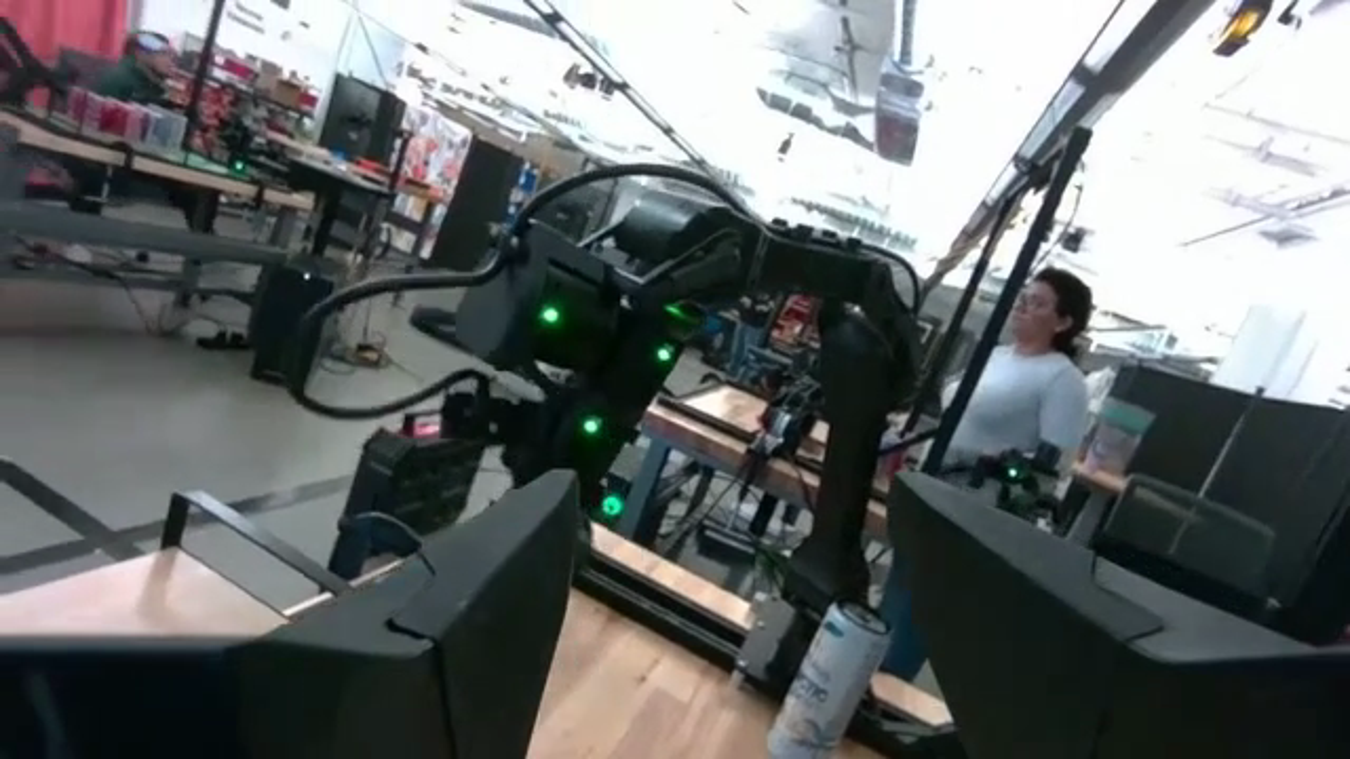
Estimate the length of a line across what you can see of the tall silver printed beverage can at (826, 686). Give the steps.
Actual size ≈ 5.6 cm
Opposite edges: (799, 672), (859, 703)
Apparent size = √((859 − 799)² + (703 − 672)²) = 68 px
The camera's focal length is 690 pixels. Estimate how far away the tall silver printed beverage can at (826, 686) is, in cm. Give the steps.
Depth = focal length × actual size / apparent size = 690 × 5.6 / 68 = 56.8 cm
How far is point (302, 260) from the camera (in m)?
3.460
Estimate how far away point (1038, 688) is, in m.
0.069
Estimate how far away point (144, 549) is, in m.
1.855
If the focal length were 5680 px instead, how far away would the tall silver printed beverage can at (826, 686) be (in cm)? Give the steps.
Depth = focal length × actual size / apparent size = 5680 × 5.6 / 68 = 467.8 cm
